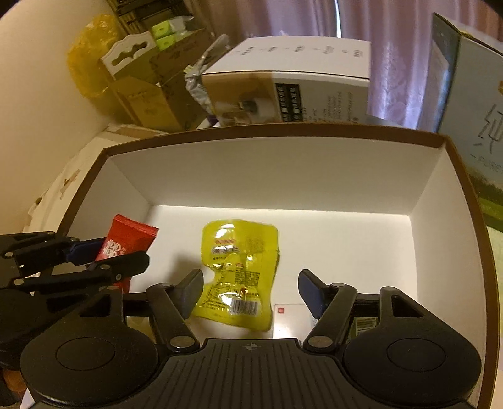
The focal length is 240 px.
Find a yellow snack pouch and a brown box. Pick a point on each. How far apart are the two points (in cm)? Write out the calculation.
Yellow snack pouch: at (241, 252), depth ~ 22.8 cm
Brown box: at (165, 107), depth ~ 82.5 cm
Difference across the image ~ 58.4 cm
Depth difference = 82.5 - 22.8 = 59.7 cm
Distance = sqrt(difference across the image**2 + depth difference**2) = sqrt(58.4**2 + 59.7**2) = 83.5 cm
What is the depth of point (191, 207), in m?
0.30
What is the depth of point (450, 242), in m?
0.13
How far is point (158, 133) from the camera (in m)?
0.94
